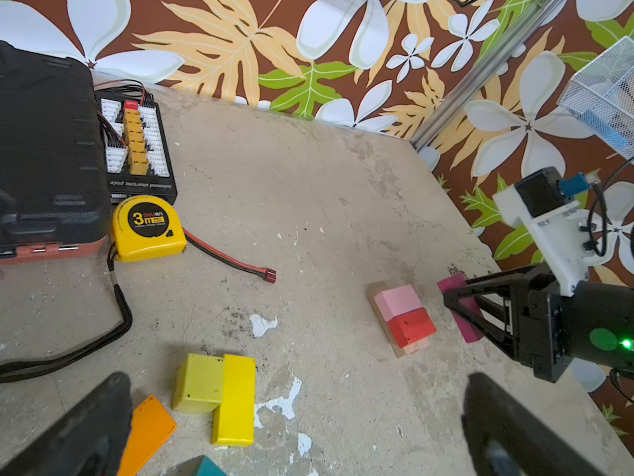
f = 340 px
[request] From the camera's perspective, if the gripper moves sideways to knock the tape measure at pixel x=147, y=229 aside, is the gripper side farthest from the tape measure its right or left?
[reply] Right
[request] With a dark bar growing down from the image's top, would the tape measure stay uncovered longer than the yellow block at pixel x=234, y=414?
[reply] No
